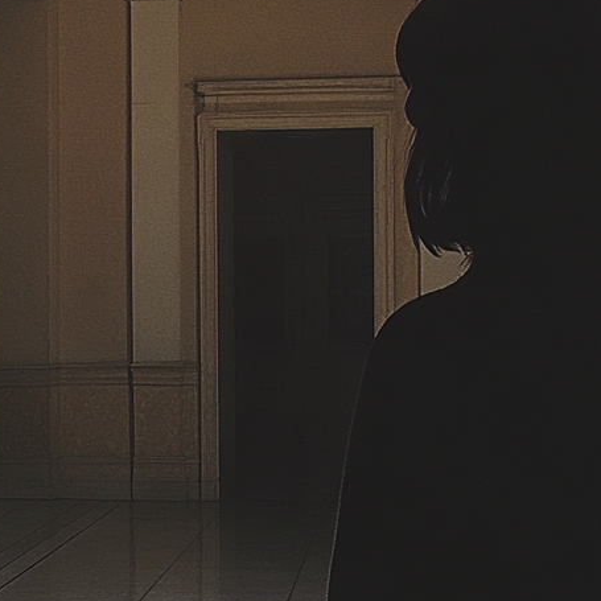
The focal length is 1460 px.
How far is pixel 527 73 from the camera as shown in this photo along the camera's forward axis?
4.37 ft

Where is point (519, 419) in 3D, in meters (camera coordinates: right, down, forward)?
(0.19, 0.11, 1.32)

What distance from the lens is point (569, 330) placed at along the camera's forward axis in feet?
4.37

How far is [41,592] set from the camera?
7746 millimetres

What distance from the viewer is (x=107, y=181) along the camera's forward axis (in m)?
11.6

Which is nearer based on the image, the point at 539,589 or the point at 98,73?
the point at 539,589

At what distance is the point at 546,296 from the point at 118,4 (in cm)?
1064

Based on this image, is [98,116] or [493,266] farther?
[98,116]

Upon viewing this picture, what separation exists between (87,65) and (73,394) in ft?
8.65

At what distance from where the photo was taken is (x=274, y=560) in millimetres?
8894

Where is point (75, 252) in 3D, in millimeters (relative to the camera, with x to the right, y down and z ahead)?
(-1798, -380, 11576)

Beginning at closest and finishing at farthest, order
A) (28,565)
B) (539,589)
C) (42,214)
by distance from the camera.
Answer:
(539,589) → (28,565) → (42,214)

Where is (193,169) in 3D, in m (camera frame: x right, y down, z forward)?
(-0.86, -1.05, 11.65)

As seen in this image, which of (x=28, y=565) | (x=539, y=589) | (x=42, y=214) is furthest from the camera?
(x=42, y=214)

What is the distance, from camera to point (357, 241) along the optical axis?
15.5 meters

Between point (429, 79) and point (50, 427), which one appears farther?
point (50, 427)

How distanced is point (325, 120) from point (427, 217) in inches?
404

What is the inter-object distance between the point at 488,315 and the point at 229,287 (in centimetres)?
1111

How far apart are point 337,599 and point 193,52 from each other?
413 inches

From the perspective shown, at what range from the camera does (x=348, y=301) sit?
610 inches

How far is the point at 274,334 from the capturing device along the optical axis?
50.8ft

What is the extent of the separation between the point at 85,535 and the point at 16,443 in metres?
1.90

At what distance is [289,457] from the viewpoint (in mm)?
14438
